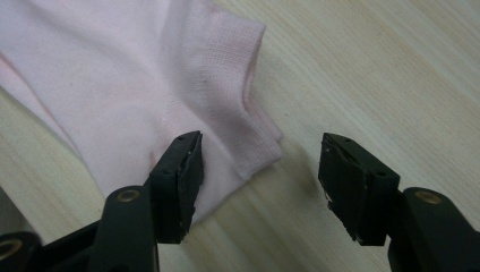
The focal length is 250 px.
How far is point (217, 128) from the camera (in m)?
0.10
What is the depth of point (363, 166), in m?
0.07
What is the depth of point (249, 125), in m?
0.09
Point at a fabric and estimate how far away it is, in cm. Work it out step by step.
Pixel: (129, 70)
Edge pixels: (31, 110), (262, 110)
Size in pixels = 262 - 31 = 231 px
True size: about 10.7 cm
Distance = focal length * true size / size in pixels = 250 * 10.7 / 231 = 11.6 cm
